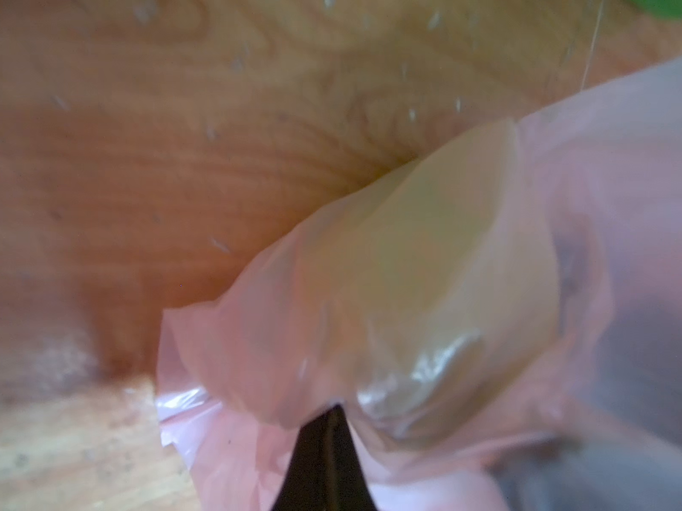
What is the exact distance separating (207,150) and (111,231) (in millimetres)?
33

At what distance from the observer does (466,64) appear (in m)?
0.123

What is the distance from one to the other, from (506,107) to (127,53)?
6.19 inches

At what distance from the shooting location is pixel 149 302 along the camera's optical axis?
0.083 m

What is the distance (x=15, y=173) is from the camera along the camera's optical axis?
0.060 meters

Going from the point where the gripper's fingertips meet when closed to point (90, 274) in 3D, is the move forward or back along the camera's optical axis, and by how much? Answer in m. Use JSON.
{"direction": "back", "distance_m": 0.022}

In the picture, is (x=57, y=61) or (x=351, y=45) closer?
(x=57, y=61)

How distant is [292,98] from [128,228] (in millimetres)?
60

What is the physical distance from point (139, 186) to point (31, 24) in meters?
0.036

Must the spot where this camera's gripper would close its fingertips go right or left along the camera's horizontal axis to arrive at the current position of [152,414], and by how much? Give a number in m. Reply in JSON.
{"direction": "left", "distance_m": 0.056}

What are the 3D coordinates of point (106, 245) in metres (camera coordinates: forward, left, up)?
(0.073, 0.063, 0.003)

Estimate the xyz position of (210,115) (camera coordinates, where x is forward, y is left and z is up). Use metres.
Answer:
(0.078, 0.037, 0.037)

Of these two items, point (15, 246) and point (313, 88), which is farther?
point (313, 88)

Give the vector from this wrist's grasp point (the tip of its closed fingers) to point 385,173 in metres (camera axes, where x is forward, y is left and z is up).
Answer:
(0.021, -0.025, 0.079)

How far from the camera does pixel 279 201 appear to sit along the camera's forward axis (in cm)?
9.6

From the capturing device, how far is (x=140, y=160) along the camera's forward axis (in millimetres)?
72

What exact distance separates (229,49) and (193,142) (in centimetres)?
2.6

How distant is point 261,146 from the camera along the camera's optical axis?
0.287 ft

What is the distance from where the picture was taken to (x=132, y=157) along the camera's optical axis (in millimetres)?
71

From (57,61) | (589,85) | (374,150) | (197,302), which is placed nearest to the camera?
(57,61)

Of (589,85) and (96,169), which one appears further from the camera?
(589,85)

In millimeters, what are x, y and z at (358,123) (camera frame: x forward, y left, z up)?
(104, -6, 45)

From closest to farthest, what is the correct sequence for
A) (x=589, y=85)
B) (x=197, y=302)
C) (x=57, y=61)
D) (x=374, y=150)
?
(x=57, y=61) < (x=197, y=302) < (x=374, y=150) < (x=589, y=85)

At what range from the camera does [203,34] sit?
0.071 meters

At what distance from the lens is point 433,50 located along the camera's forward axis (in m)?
0.112

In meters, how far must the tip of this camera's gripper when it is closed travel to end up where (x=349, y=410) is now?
0.010

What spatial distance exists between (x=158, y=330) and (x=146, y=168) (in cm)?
4.6
